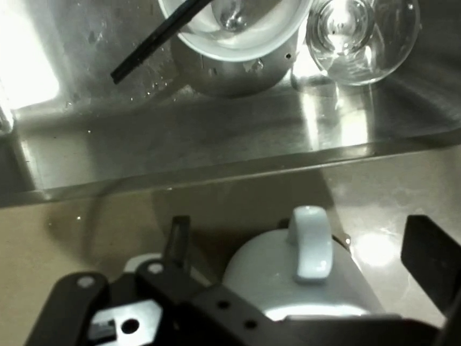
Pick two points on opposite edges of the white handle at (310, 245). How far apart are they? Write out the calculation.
Actual size ~ 3.3 cm
Opposite edges: (310, 206), (310, 280)
Apparent size = 280 - 206 = 74 px
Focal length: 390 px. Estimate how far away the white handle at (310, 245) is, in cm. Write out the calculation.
Distance = focal length * actual size / apparent size = 390 * 3.3 / 74 = 17.4 cm
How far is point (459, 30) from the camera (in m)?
0.240
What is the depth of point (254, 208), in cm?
21.2
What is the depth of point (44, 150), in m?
0.342
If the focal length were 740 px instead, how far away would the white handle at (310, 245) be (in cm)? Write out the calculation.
Distance = focal length * actual size / apparent size = 740 * 3.3 / 74 = 33.0 cm
